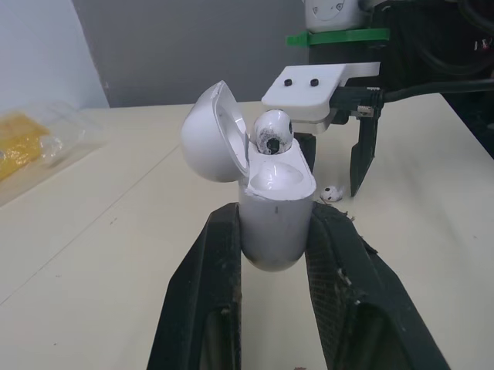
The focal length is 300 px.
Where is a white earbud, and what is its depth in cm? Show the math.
Position in the image: (272, 135)
Endpoints: (272, 110), (272, 154)
Size in pixels = 154 - 110 = 44 px
Actual size ≈ 1.3 cm
Distance from the camera = focal length * actual size / size in pixels = 300 * 1.3 / 44 = 8.9 cm
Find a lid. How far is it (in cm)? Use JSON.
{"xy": [213, 135], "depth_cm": 7.3}
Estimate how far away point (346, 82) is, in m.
0.215
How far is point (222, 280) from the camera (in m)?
0.063
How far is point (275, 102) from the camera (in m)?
0.197
